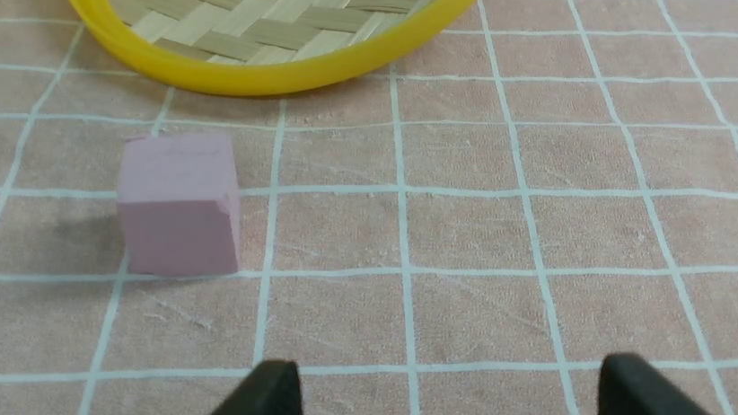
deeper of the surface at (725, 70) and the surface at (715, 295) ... the surface at (725, 70)
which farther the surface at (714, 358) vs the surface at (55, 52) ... the surface at (55, 52)
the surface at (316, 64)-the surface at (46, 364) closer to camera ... the surface at (46, 364)
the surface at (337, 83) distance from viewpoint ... 36.0 cm
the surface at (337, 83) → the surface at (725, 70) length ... 18.2 cm
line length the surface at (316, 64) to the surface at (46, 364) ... 15.4 cm
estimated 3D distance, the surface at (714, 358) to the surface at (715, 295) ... 2.8 cm
